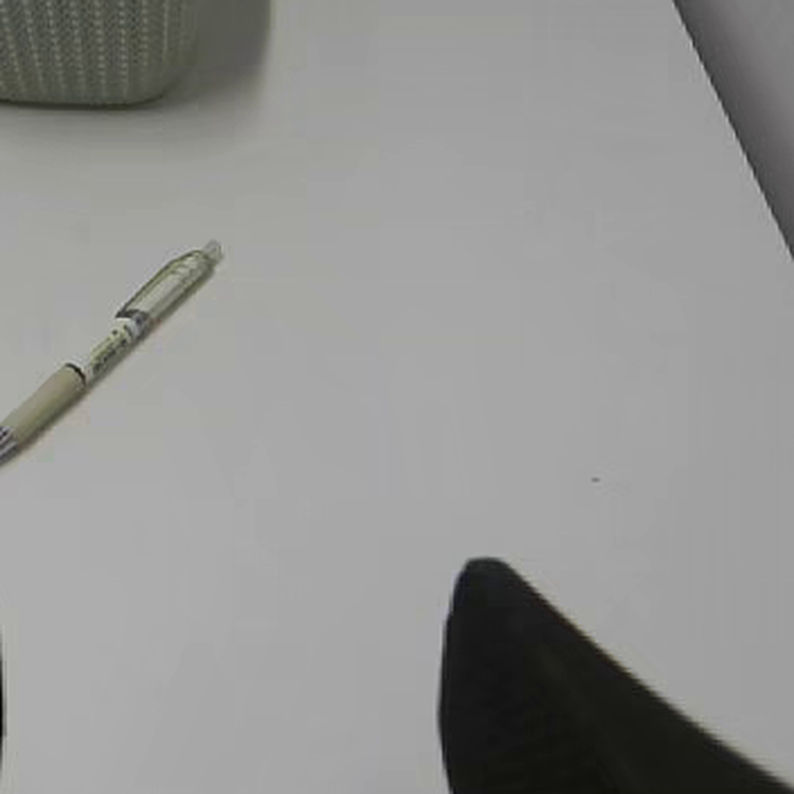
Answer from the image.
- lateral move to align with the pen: left: 44 mm
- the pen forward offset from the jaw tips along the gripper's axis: 304 mm
